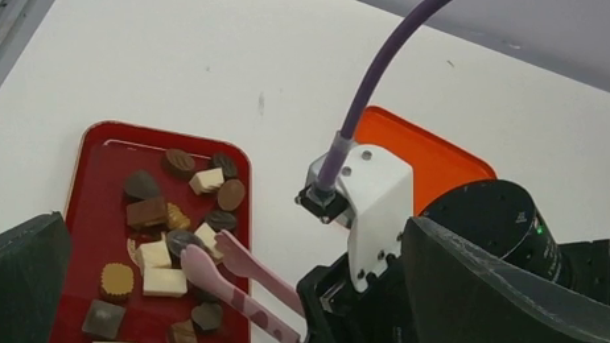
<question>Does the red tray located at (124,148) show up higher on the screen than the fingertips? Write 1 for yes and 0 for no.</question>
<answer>1</answer>
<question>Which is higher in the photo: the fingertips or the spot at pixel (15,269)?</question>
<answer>the fingertips</answer>
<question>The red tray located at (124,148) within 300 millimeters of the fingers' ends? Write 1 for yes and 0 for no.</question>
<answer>0</answer>
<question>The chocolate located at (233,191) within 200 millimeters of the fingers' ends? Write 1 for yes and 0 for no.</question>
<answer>0</answer>
